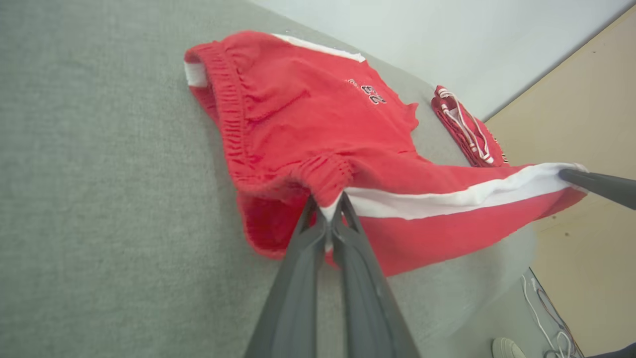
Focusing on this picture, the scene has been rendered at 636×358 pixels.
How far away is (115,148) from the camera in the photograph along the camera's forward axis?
0.142 metres

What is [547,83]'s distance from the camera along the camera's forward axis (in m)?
1.190

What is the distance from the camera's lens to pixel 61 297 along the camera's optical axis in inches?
4.05

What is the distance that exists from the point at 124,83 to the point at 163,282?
0.470 ft

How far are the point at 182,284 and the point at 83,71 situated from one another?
0.523 feet

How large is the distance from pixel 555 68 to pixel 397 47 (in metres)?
1.060

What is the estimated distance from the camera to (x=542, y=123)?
3.986 feet

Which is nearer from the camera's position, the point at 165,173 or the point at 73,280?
the point at 73,280

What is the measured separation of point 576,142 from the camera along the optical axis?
1.108 m

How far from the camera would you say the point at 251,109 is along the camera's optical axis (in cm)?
18.5

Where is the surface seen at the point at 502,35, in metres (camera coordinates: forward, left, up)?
(0.831, -0.659, 0.558)

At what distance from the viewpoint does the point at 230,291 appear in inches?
5.62

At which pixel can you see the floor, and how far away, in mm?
(586, 239), 929 mm

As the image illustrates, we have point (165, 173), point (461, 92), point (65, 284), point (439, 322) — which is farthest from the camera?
point (461, 92)

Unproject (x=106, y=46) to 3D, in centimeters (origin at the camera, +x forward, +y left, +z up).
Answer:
(17.5, 16.4, 11.1)

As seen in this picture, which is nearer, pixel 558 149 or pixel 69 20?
pixel 69 20

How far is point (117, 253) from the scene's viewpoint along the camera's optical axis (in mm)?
121

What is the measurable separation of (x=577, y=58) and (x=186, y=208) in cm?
176.5
